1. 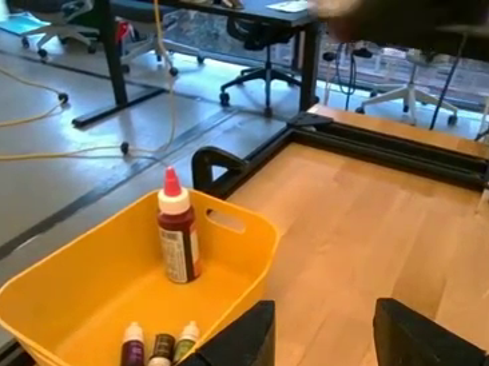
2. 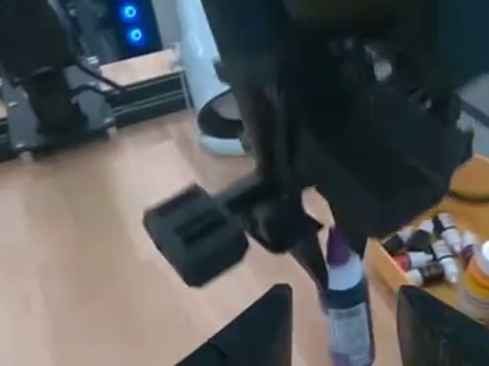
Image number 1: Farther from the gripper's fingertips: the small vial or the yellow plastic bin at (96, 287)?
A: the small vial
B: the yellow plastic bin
B: the yellow plastic bin
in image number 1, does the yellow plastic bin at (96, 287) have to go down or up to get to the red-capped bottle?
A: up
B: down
A: up
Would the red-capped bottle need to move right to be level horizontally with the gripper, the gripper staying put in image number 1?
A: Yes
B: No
A: Yes
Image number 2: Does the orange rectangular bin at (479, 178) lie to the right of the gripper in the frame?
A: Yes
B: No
A: Yes
